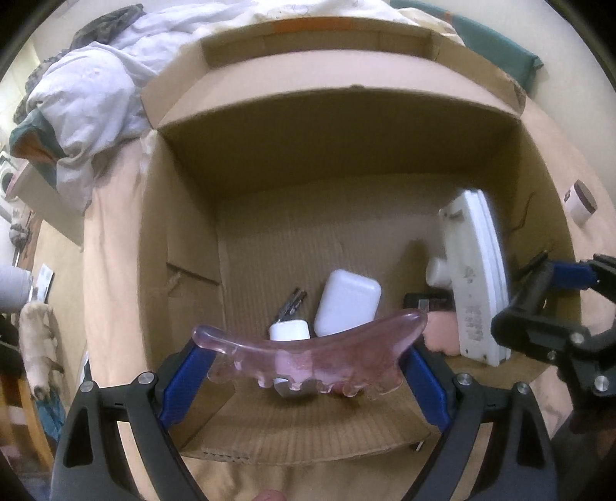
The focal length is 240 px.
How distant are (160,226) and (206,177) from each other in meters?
0.07

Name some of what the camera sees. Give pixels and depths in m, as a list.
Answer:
- white earbud case (346, 303): 0.167 m
- pink comb-shaped scraper (312, 356): 0.090 m
- small white charger (289, 331): 0.146 m

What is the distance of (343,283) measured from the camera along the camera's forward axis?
17.0 centimetres

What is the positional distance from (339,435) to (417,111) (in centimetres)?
19.6

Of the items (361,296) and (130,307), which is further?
(130,307)

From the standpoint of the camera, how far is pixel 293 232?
199 millimetres

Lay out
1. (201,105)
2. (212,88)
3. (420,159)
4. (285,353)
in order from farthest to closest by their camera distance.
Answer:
(420,159) > (212,88) > (201,105) > (285,353)

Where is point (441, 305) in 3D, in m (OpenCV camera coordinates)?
(0.113, 0.036, 0.171)

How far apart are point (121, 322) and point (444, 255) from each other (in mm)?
325

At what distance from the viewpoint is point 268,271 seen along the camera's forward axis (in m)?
0.19

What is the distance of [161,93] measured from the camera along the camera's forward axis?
0.371 feet

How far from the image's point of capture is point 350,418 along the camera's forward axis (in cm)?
10.8

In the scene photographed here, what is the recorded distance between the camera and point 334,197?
20.5cm

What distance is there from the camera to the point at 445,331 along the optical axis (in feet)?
0.53

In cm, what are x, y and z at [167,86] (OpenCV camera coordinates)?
(-10.4, -13.3, 11.9)

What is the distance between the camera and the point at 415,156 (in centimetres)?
17.7

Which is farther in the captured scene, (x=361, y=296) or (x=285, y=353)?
(x=361, y=296)

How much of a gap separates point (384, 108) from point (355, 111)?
0.065 feet
